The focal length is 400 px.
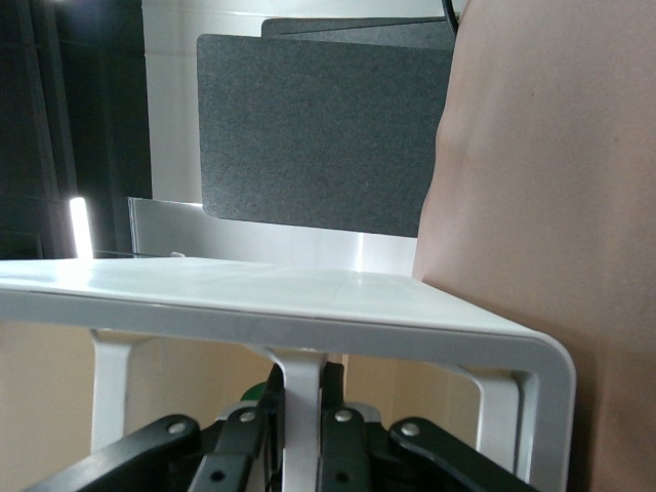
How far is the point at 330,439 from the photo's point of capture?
0.105 meters

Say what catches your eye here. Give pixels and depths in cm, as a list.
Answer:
- white drawer handle (306,309): 13.4 cm

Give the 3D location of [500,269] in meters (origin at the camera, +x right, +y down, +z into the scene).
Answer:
(0.094, 0.010, 0.219)

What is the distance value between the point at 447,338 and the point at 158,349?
10.9cm

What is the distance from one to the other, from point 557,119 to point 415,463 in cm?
15.2

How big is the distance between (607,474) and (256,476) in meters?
0.100

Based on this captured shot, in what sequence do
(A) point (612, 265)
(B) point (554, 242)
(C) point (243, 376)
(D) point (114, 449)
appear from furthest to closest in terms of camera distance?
(C) point (243, 376), (B) point (554, 242), (A) point (612, 265), (D) point (114, 449)

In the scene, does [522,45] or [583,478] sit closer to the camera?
[583,478]

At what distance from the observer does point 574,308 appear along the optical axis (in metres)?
0.141

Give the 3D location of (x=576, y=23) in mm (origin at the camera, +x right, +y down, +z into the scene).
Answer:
(102, -95, 164)

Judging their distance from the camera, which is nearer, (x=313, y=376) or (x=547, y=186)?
(x=313, y=376)

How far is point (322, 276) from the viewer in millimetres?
300

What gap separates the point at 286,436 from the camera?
136 mm

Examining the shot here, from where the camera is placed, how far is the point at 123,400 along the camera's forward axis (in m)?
0.137

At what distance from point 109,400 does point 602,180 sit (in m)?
0.185

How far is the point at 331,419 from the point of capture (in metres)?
0.118

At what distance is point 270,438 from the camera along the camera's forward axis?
4.70 inches

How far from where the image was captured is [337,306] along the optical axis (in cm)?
14.5
